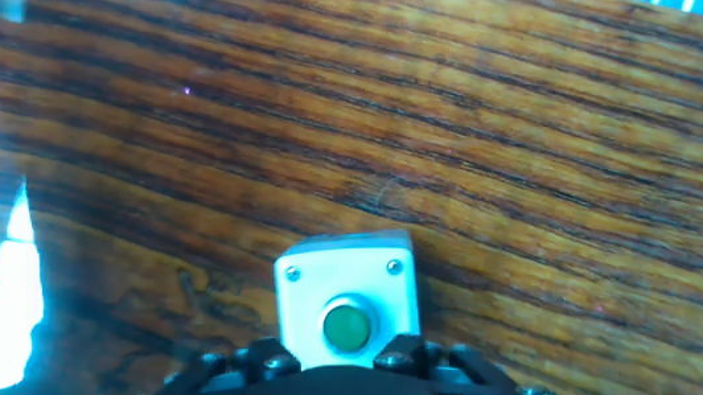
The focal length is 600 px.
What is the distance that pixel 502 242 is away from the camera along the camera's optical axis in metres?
0.36

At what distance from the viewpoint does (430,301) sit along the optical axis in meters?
0.37

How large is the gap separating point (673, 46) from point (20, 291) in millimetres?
429

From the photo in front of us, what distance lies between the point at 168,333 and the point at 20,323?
0.10 metres

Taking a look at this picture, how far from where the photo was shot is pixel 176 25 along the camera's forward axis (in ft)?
1.21

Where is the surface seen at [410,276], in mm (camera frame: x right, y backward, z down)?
(29, -294, 39)

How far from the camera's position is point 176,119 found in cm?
37.3

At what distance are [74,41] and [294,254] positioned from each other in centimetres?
20.7

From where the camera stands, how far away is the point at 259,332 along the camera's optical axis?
37.9 centimetres

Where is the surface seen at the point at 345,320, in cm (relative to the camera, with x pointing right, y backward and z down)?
(-0.3, -28.7, 5.9)

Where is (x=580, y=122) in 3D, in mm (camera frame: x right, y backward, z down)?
(133, -348, -44)

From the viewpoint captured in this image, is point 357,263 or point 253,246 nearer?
point 357,263

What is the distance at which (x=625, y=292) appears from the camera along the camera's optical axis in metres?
0.35

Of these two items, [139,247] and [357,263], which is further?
[139,247]

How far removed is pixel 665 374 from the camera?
0.36 metres

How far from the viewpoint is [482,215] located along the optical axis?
359 millimetres

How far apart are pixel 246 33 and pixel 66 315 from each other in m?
0.22

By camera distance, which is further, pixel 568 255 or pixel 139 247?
pixel 139 247

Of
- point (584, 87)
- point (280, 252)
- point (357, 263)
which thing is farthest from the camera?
point (280, 252)

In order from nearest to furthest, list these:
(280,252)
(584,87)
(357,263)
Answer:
(357,263), (584,87), (280,252)

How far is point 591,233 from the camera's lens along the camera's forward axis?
1.159ft

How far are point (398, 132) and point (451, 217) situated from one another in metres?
0.06

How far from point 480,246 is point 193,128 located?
191 millimetres
